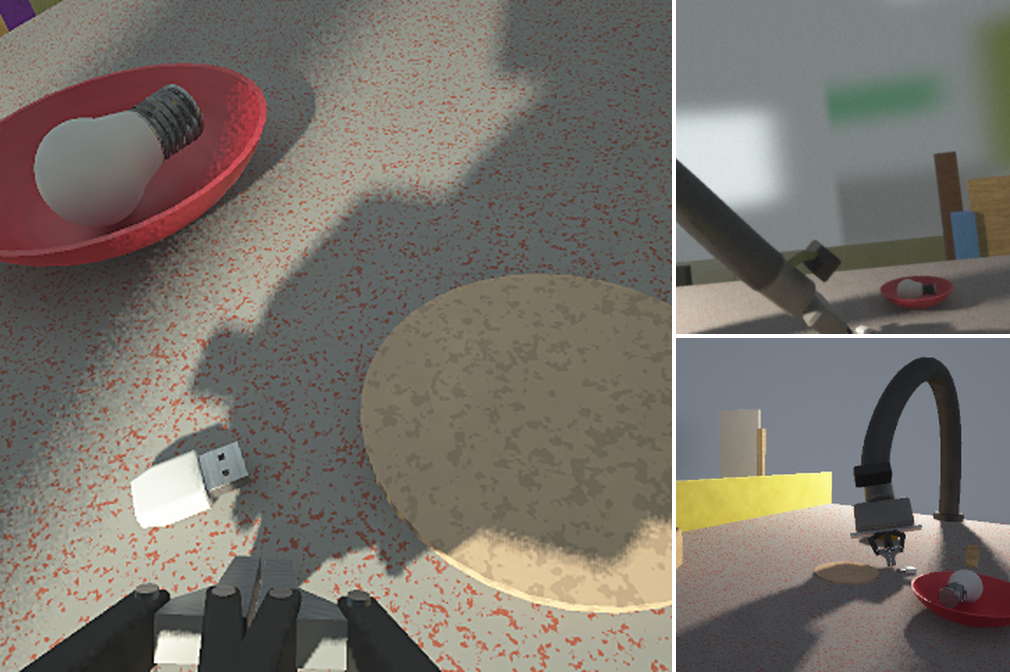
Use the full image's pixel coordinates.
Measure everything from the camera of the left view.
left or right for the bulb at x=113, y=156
Left.
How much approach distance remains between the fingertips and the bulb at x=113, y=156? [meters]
0.081 m.
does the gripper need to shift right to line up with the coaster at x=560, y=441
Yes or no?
Yes.
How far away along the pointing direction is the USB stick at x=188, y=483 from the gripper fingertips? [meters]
0.015 m.
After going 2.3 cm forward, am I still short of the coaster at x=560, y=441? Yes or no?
No.
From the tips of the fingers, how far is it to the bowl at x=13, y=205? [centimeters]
21.4 cm.
